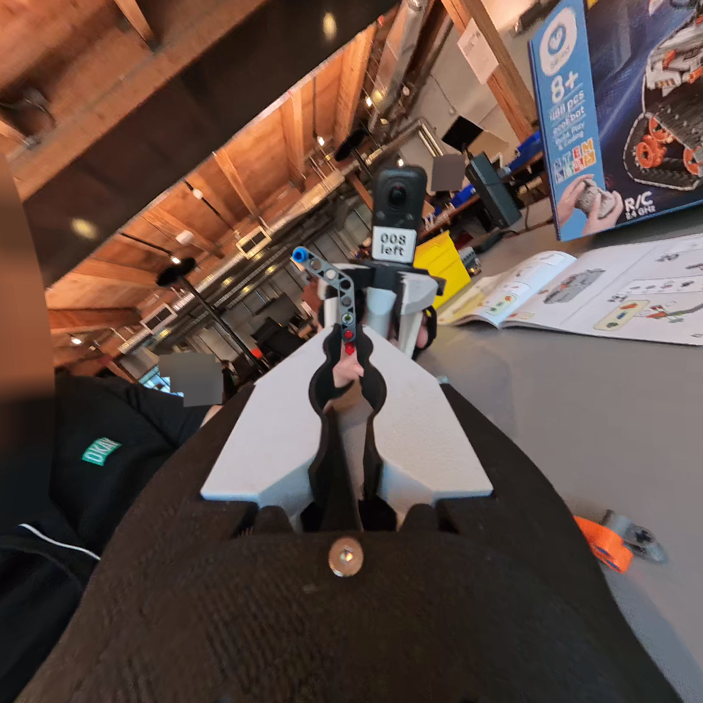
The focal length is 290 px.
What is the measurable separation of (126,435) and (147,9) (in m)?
3.642

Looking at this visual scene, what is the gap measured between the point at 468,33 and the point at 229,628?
4.136m

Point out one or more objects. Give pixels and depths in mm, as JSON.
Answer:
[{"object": "bent grey beam", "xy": [347, 292], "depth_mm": 146}, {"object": "grey bench", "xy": [551, 399], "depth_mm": 202}, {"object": "toy kit box", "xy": [624, 114], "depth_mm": 262}, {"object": "open instruction booklet", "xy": [593, 293], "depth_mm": 261}]

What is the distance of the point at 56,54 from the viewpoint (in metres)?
2.195

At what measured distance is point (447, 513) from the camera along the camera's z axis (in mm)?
61

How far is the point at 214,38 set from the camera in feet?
7.889

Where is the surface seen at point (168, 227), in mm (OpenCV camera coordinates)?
(-2724, -1850, 4402)

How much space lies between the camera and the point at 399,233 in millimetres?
272

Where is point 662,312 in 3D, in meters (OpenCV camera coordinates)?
(0.209, -0.026, 0.198)

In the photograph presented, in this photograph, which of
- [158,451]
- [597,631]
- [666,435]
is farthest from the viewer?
[158,451]

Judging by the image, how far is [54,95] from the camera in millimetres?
2316

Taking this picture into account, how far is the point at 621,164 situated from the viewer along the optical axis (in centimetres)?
27.5

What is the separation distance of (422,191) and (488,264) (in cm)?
39.5

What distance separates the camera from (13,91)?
2.202 metres

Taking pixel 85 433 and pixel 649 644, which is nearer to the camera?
pixel 649 644

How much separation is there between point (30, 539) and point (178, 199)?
18.454 ft

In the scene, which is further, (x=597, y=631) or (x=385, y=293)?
(x=385, y=293)

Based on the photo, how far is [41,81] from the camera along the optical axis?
2269 millimetres
